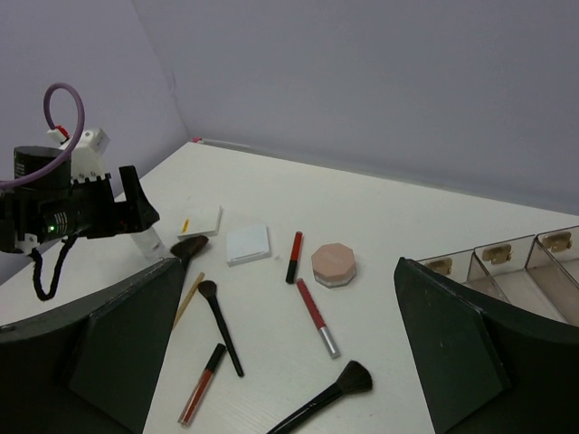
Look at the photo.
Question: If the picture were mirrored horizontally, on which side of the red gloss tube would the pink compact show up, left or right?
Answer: left

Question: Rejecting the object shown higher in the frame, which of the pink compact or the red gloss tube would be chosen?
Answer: the red gloss tube

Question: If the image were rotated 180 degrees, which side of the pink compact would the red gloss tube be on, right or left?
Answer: right

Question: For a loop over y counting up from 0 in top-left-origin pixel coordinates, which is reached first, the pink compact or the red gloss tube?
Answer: the pink compact

